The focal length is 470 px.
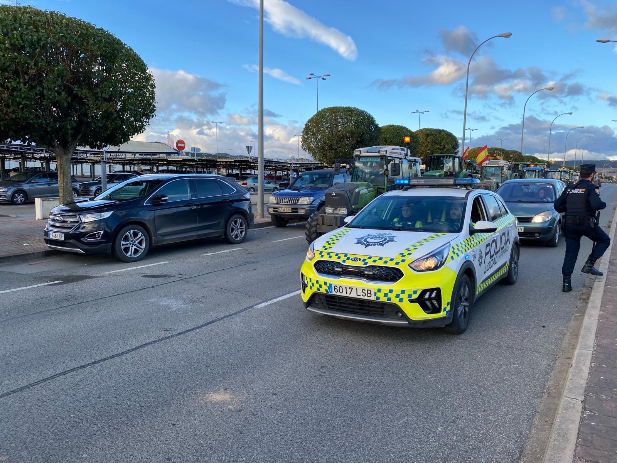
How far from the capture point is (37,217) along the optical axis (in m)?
15.6

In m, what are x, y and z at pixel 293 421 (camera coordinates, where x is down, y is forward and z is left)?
(1.37, 3.43, 0.11)

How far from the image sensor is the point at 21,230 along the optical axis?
12.7m

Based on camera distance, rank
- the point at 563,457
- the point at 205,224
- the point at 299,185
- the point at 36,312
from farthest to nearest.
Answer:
the point at 299,185
the point at 205,224
the point at 36,312
the point at 563,457

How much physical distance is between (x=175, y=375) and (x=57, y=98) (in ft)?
33.1

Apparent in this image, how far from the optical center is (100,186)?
25.4 meters

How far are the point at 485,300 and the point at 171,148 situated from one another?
113ft

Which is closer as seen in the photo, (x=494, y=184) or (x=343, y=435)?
(x=343, y=435)

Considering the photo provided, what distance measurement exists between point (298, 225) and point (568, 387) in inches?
513

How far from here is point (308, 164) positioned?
58.8 m

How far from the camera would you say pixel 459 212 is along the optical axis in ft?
19.6

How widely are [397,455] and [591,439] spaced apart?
1273mm

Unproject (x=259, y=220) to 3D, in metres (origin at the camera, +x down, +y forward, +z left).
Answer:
(-0.39, 16.72, 1.72)

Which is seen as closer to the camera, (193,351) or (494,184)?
(193,351)

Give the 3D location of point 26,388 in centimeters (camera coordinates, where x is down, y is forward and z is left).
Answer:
(129, 388, 232)

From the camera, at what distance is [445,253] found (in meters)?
4.98

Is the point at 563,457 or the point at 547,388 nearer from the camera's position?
the point at 563,457

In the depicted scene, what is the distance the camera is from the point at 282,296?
22.5ft

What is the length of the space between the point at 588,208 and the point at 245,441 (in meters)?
6.20

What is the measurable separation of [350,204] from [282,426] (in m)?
7.51

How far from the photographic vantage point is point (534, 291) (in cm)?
728

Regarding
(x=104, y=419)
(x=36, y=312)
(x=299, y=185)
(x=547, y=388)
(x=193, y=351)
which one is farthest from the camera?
(x=299, y=185)

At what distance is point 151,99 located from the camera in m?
14.2
